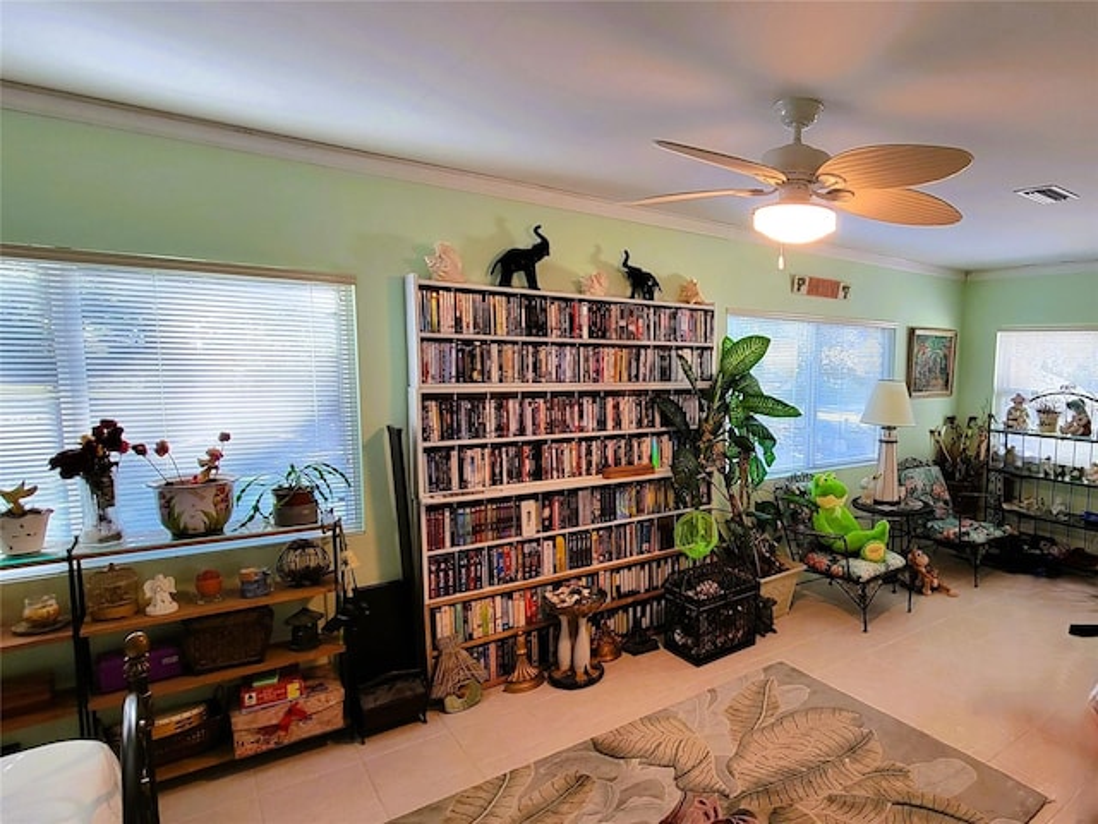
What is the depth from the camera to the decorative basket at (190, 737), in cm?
220.9
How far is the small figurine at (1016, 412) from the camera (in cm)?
496.5
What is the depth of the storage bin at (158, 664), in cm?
216.6
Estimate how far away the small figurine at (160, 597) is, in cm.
213.3
